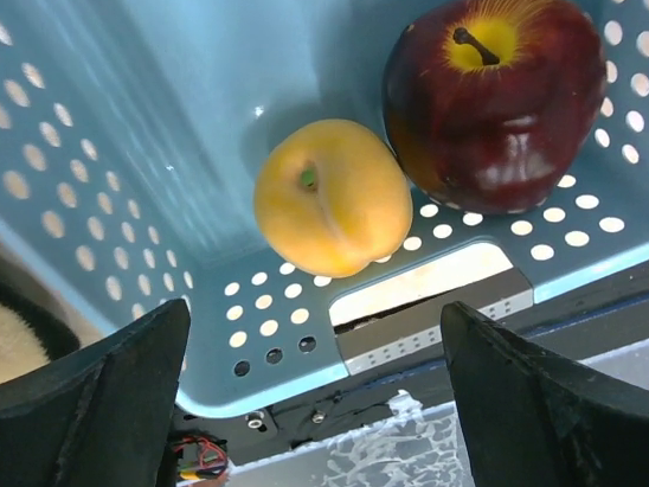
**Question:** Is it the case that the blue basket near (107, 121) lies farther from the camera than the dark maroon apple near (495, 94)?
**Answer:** Yes

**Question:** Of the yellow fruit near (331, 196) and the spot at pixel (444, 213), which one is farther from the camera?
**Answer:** spot at pixel (444, 213)

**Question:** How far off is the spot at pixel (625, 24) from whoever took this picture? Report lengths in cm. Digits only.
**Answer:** 15.7

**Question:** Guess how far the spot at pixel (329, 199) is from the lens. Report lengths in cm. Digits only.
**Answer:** 17.0

